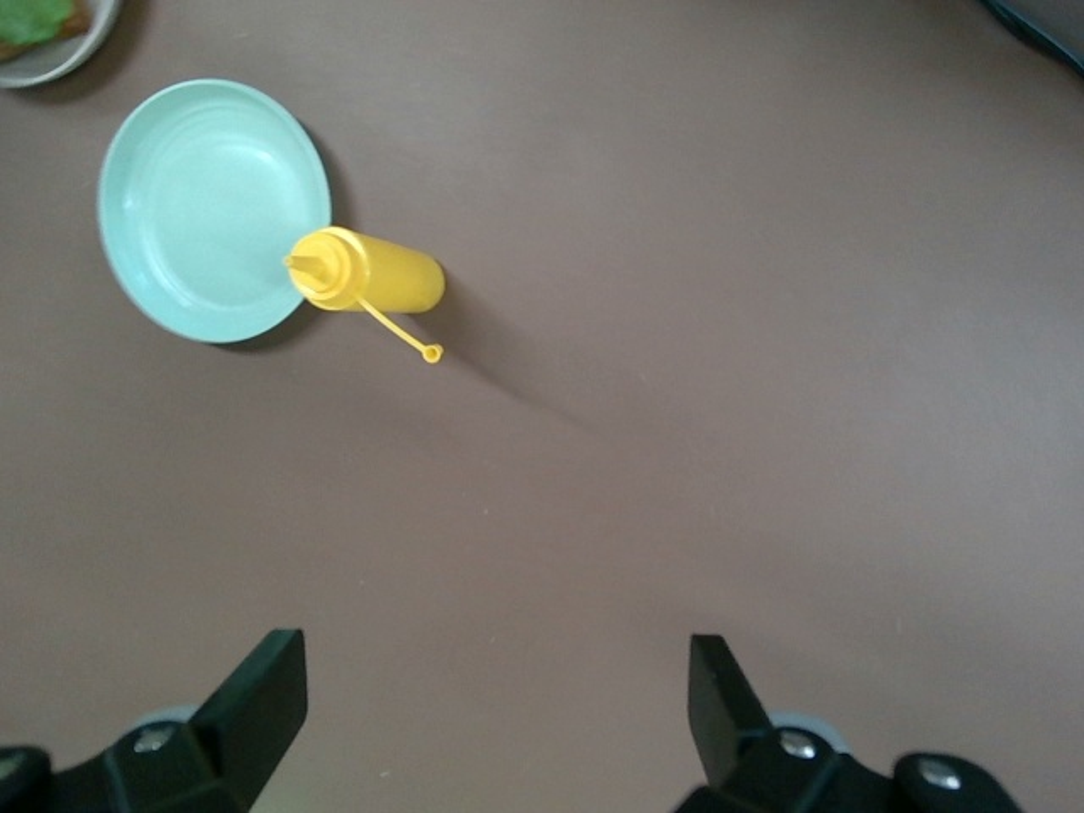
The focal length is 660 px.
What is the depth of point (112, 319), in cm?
56.4
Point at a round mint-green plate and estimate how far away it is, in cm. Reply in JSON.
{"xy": [204, 212], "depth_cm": 52.8}
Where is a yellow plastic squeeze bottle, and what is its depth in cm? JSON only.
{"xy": [371, 276], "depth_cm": 40.4}
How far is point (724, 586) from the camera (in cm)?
50.7
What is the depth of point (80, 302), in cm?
56.7
